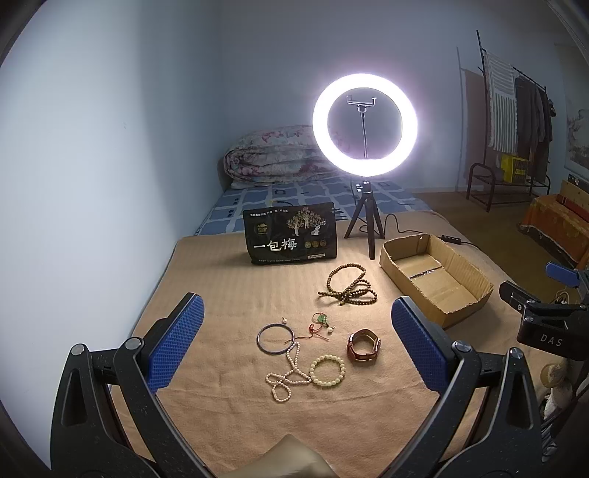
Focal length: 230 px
What would a ruler say the black bag is, lengthwise? -> 23.4 centimetres
I'd like to know the width of the black bag. -> 14.5 centimetres
Distance, the box at pixel (448, 289) to the black bag at pixel (279, 233)? -> 44.5 centimetres
